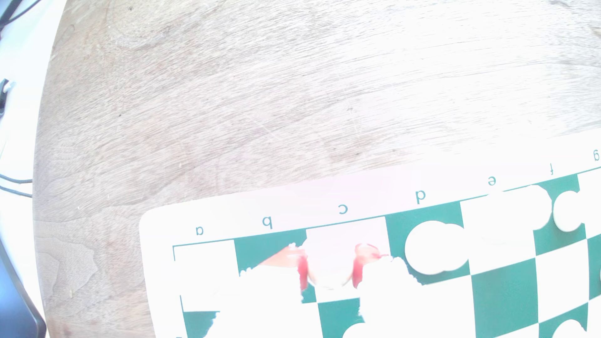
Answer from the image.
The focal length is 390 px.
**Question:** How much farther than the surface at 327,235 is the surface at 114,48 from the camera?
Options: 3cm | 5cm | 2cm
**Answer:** 5cm

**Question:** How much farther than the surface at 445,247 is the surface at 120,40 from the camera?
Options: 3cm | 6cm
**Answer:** 6cm

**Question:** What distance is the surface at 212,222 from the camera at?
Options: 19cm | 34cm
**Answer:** 19cm

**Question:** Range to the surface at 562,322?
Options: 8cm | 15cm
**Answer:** 15cm

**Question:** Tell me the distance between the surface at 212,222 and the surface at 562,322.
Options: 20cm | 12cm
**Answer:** 20cm

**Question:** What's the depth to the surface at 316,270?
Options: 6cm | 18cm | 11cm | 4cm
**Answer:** 18cm

